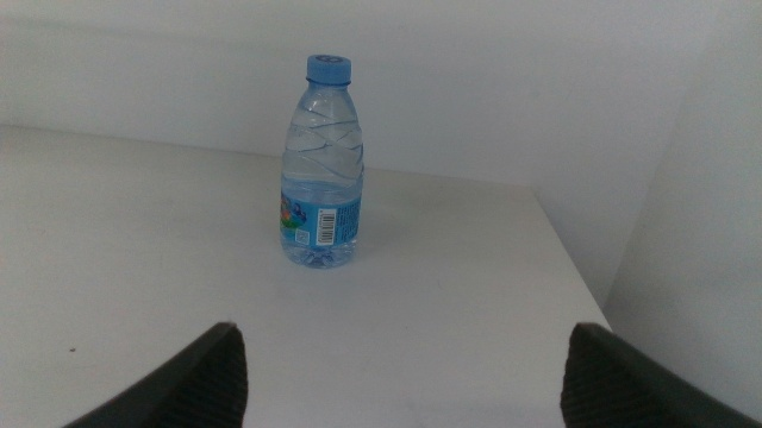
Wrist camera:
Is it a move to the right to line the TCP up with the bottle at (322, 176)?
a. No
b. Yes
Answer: a. No
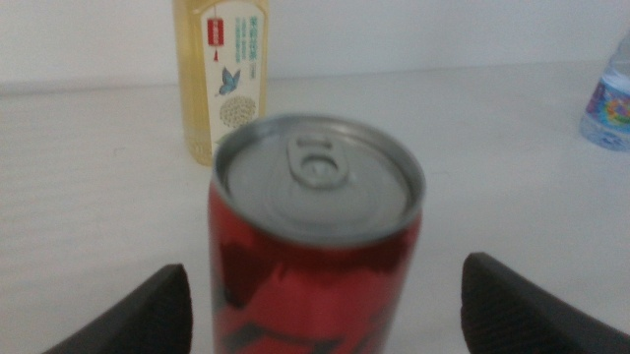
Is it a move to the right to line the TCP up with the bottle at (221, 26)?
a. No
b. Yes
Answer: a. No
